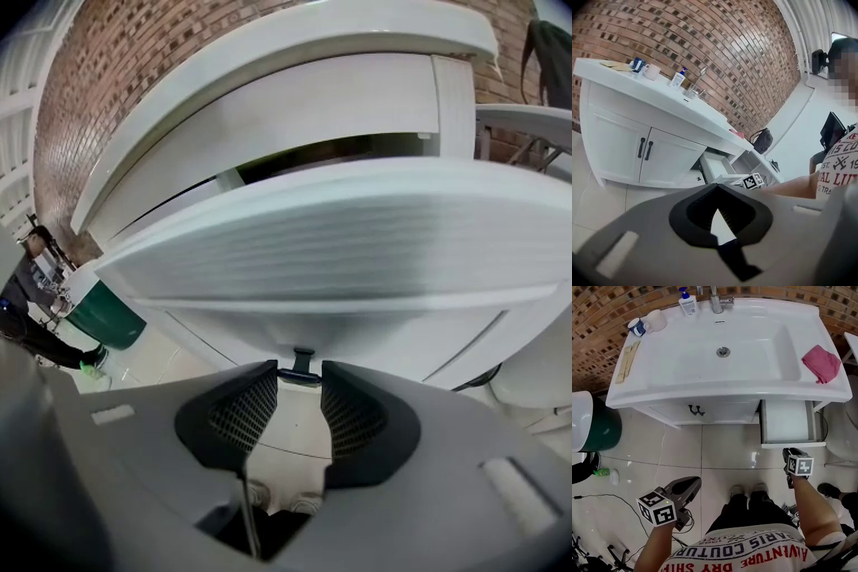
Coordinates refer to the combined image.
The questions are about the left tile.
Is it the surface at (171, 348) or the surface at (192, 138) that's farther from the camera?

surface at (171, 348)

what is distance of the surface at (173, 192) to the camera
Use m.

0.243

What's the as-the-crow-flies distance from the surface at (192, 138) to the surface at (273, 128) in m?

0.120

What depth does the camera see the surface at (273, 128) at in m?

0.155

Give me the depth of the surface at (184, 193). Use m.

0.242

